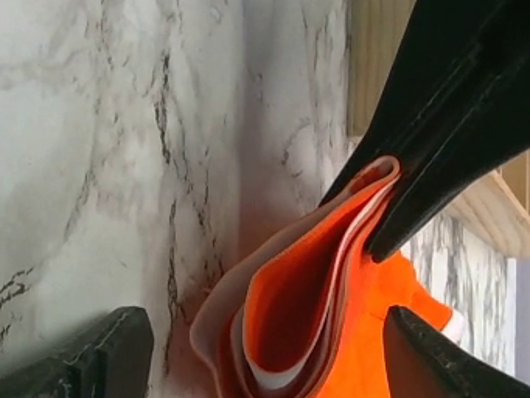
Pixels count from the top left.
The straight-line distance between the gripper tips and the orange brief is 1.3 cm.
